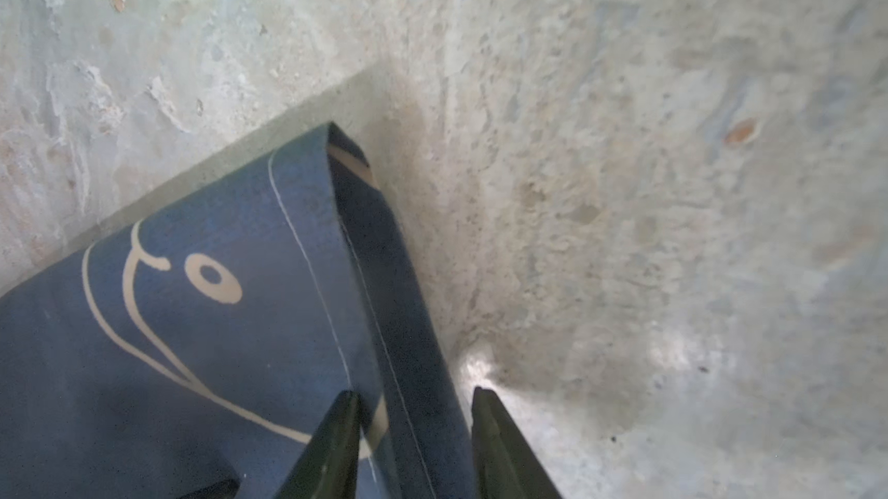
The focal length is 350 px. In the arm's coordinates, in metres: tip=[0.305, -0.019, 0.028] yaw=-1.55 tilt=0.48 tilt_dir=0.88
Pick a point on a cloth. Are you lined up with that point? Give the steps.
Cloth: pixel (155, 372)
Where the gripper would land: (427, 386)
Offset right in the picture ≈ -0.114 m
Offset up in the picture ≈ -0.022 m (measured in the arm's xy plane; from this camera angle, the point appears above the landing spot)
Picture right, in the arm's axes = (cos(yaw), sin(yaw)) = (cos(-1.55), sin(-1.55)) = (0.021, -1.000)
Picture up, in the arm's axes = (-sin(yaw), cos(yaw)) = (1.000, 0.021)
Move = offset right × picture right + offset up × picture up = -0.114 × (0.021, -1.000) + (-0.022) × (1.000, 0.021) = (-0.024, 0.114) m
New position = tip + move = (0.305, -0.019) + (-0.024, 0.114) = (0.281, 0.095) m
Distance to move = √((-0.024)² + 0.114²) = 0.116 m
Lined up (within 0.02 m)? 0.116 ≥ 0.02, so no
